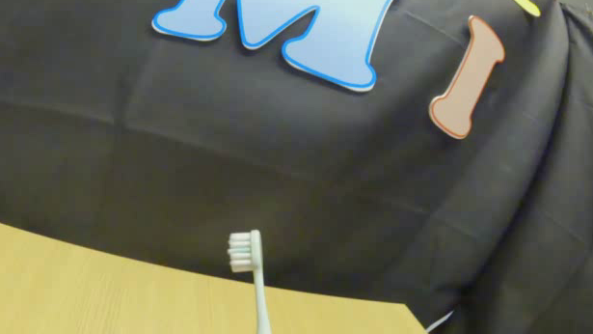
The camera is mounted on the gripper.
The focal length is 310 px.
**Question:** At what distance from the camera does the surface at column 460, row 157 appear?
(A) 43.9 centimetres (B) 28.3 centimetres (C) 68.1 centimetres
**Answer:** (C) 68.1 centimetres

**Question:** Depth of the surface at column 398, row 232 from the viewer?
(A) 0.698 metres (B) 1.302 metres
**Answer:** (A) 0.698 metres

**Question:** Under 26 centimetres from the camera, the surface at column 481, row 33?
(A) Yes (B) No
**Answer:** (B) No

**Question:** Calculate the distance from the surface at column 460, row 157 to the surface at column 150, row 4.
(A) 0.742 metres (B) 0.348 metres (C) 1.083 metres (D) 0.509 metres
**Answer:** (A) 0.742 metres

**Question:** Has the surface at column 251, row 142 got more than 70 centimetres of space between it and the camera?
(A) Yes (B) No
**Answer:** (B) No

